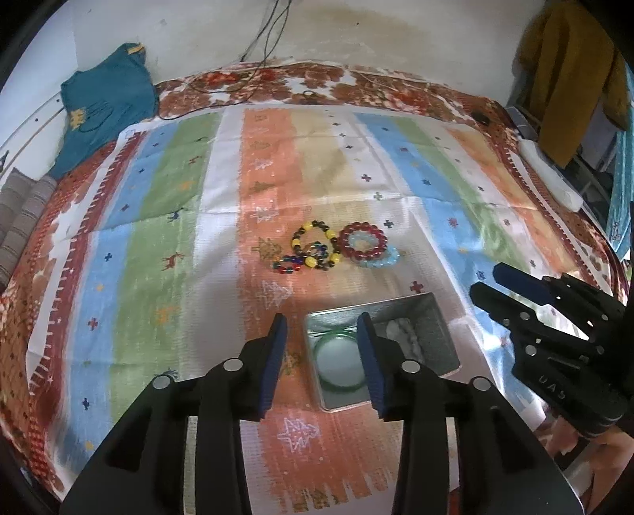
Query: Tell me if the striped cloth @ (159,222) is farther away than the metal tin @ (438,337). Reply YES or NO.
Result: YES
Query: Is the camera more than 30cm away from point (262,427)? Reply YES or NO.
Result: NO
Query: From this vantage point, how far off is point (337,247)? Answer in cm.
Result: around 33.7cm
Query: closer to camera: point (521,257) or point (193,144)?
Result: point (521,257)
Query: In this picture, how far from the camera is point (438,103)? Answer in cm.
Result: around 72.8cm
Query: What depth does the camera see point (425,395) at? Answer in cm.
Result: around 6.1cm
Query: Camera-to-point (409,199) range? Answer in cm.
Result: around 39.9cm
